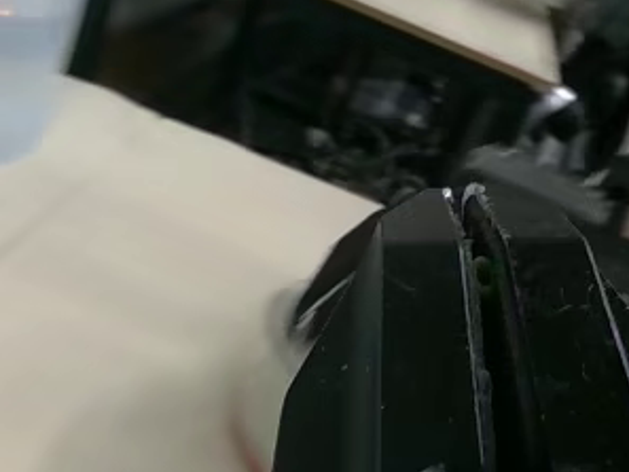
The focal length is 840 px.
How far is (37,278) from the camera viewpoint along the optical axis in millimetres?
466

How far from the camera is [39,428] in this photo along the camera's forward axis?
0.382 metres

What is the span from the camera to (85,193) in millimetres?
552

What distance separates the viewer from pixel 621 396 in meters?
0.063

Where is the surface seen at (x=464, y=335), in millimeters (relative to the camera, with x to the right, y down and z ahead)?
(12, 8, 67)

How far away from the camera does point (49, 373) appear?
1.347 feet

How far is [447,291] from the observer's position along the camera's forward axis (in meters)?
0.071

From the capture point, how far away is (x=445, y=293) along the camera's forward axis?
0.231 feet

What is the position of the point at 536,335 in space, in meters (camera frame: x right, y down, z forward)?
(0.018, 0.008, 0.066)

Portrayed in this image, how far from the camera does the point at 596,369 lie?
0.064m

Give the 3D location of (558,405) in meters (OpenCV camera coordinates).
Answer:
(0.018, 0.012, 0.062)

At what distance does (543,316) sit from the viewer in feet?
0.223
